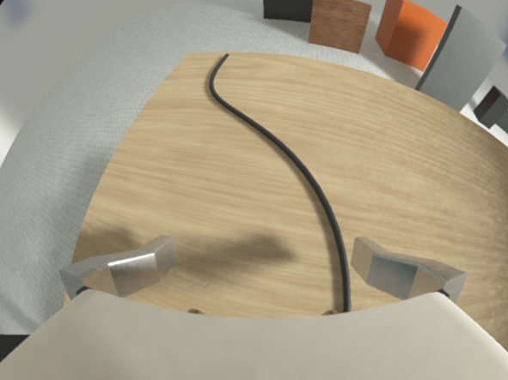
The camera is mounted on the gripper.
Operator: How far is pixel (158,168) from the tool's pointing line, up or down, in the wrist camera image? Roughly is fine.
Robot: Pixel (158,168) is 5 cm up.
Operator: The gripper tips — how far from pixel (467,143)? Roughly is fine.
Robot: Looks like 33 cm.
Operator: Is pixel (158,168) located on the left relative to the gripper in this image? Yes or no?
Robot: yes
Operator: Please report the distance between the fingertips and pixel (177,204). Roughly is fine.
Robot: Pixel (177,204) is 9 cm away.
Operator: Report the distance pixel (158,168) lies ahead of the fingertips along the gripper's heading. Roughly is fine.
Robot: Pixel (158,168) is 7 cm ahead.
